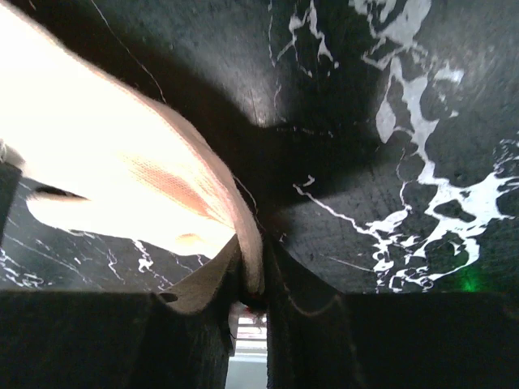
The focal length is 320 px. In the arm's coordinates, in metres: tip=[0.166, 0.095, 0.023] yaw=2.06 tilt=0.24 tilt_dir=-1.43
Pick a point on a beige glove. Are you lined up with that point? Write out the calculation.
Beige glove: at (105, 170)
Going straight down, the gripper lands at: (262, 215)
Gap right in the image ≈ -0.070 m
Gap up in the image ≈ 0.027 m
Image right, in the arm's axes = (cos(yaw), sin(yaw)) = (cos(2.06), sin(2.06)) = (-0.470, 0.883)
Image up, in the arm's axes = (-sin(yaw), cos(yaw)) = (-0.883, -0.470)
Move = gap right × image right + gap up × image up = -0.070 × (-0.470, 0.883) + 0.027 × (-0.883, -0.470) = (0.009, -0.075) m
Goal = tip + move = (0.166, 0.095) + (0.009, -0.075) = (0.175, 0.020) m
Distance to move = √(0.009² + (-0.075)²) = 0.076 m
Lined up (within 0.02 m)? 0.076 ≥ 0.02, so no
